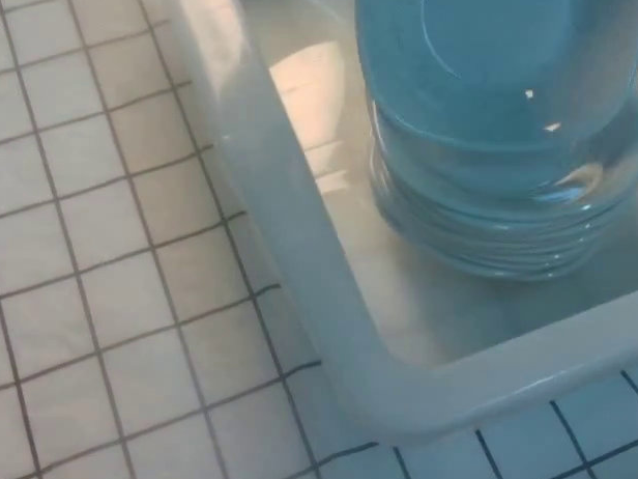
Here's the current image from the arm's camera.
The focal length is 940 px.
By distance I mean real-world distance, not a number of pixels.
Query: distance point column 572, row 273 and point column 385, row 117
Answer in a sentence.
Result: It's about 0.152 m.
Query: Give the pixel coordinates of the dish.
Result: column 508, row 6
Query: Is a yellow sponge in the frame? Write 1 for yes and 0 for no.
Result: 0
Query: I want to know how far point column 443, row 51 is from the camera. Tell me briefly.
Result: 0.361 m.
